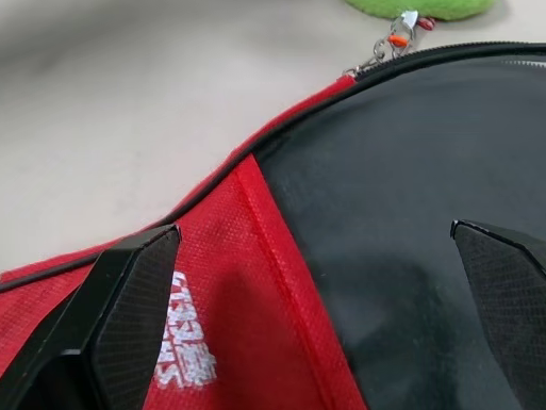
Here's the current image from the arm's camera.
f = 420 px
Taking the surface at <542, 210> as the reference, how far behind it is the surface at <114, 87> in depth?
58mm
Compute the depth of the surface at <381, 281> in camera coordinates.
123mm
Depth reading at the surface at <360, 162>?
143mm
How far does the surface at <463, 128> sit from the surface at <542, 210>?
40mm
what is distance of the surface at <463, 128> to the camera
157mm
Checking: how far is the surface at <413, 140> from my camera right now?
151mm
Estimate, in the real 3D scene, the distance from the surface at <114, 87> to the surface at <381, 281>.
151mm
